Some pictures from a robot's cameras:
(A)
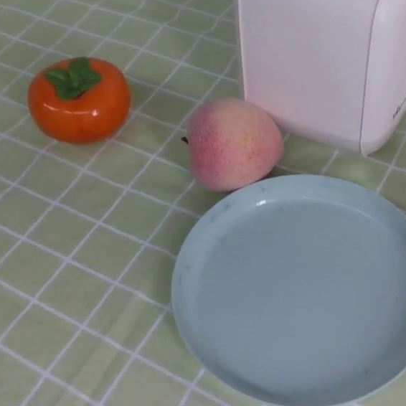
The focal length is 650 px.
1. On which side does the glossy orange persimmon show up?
Left.
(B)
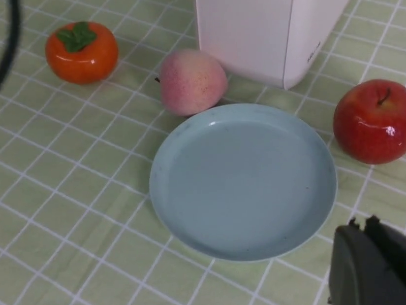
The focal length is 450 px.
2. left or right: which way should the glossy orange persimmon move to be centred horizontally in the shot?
Right.
